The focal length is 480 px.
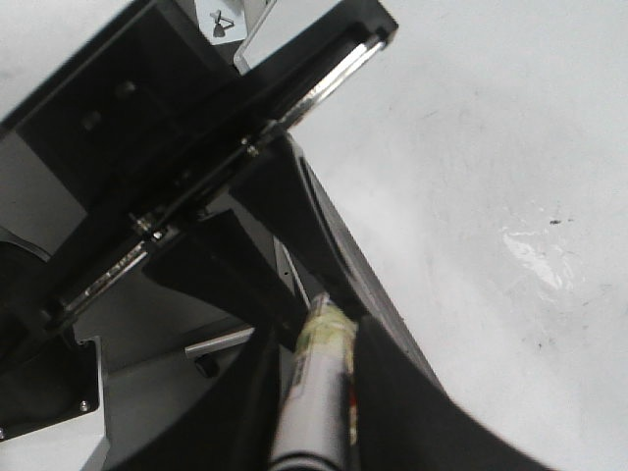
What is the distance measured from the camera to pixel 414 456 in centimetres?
6.3

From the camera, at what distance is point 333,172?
499mm

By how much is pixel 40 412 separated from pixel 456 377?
344mm

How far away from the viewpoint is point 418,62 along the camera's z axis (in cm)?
45.7

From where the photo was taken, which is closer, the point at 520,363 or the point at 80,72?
the point at 80,72

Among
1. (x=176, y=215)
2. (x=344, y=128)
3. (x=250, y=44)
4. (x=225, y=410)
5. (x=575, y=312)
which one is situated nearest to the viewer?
(x=225, y=410)

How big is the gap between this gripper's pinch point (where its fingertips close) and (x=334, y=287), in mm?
28

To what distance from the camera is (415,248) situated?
0.383 meters

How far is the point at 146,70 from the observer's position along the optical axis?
0.131 meters

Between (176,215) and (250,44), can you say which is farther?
(250,44)

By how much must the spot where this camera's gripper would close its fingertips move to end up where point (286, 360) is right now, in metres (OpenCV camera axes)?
(-0.007, -0.006, -0.024)

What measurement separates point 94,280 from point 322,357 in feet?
0.311

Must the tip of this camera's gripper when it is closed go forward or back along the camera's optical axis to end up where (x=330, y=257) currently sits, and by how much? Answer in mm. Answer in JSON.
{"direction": "forward", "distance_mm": 26}

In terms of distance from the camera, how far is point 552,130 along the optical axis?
32.8cm

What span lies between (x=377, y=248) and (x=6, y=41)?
0.324 m

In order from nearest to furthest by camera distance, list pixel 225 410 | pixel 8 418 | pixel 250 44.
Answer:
pixel 225 410
pixel 8 418
pixel 250 44

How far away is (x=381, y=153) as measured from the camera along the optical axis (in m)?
0.453

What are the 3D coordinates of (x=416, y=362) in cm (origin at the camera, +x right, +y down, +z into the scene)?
(7.0, 9.8, 34.5)

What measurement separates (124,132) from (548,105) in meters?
0.300

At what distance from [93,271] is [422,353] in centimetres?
25.0

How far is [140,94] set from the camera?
13.2 centimetres

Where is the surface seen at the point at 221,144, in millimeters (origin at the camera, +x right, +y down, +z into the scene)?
(-29, -24, 144)

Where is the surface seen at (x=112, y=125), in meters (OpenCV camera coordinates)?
(-0.058, -0.028, 0.136)

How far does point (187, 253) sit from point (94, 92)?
5.2cm

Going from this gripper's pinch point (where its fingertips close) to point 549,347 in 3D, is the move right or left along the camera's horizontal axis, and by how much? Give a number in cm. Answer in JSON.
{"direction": "right", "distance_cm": 13.5}

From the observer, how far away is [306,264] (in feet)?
0.472

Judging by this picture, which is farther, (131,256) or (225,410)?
(131,256)
